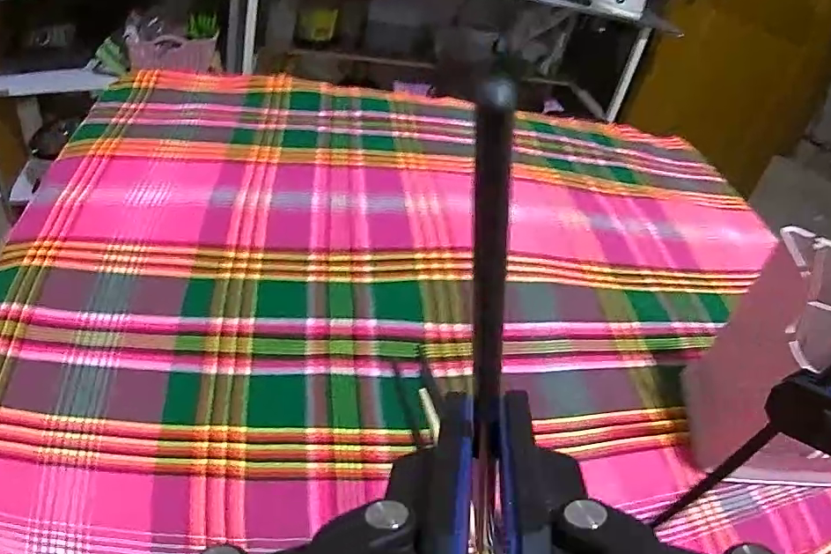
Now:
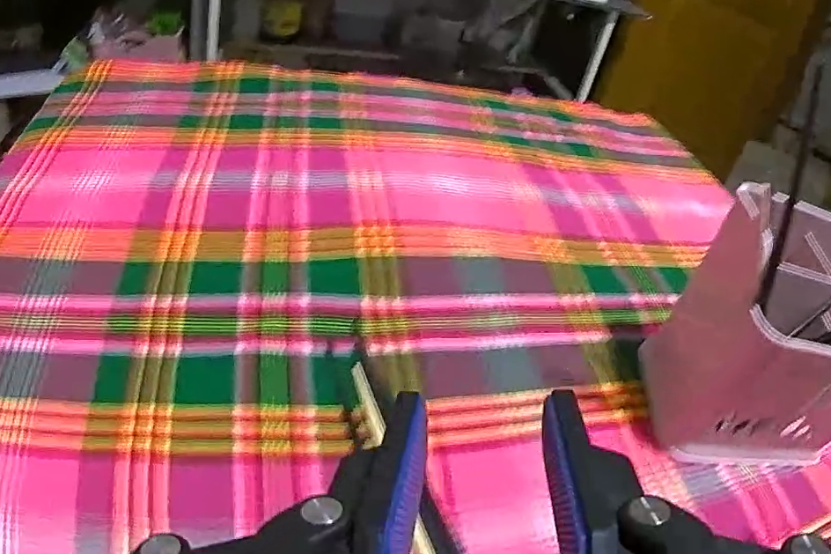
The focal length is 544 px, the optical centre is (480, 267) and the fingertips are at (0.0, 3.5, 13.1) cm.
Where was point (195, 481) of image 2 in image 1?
[272, 501]
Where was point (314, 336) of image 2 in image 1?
[381, 359]
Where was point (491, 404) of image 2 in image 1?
[548, 427]
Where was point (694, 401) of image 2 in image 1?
[733, 425]
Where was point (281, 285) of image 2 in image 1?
[347, 307]
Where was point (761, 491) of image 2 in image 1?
[789, 510]
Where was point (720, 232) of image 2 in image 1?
[763, 268]
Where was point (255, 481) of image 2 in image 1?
[330, 501]
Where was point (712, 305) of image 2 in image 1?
[756, 337]
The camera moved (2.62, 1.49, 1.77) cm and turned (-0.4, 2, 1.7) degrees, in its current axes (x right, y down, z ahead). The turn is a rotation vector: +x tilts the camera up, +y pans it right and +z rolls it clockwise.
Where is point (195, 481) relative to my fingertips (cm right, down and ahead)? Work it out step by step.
Same point in image 1: (272, 501)
Lens distortion: too large to triangulate
Estimated depth ≈ 21.6 cm
Right of the camera ≈ -13.4 cm
Down from the camera ≈ 10.1 cm
From the fingertips = (right, down, depth) − fingertips = (-13.4, 10.1, 21.6) − (0.0, 3.5, 13.1) = (-13.4, 6.6, 8.5) cm
Between the fingers? no
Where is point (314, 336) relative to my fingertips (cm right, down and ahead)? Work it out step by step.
Same point in image 1: (381, 359)
Lens distortion: too large to triangulate
Estimated depth ≈ 29.9 cm
Right of the camera ≈ -9.5 cm
Down from the camera ≈ 4.0 cm
From the fingertips = (right, down, depth) − fingertips = (-9.5, 4.0, 29.9) − (0.0, 3.5, 13.1) = (-9.5, 0.5, 16.8) cm
Between the fingers? no
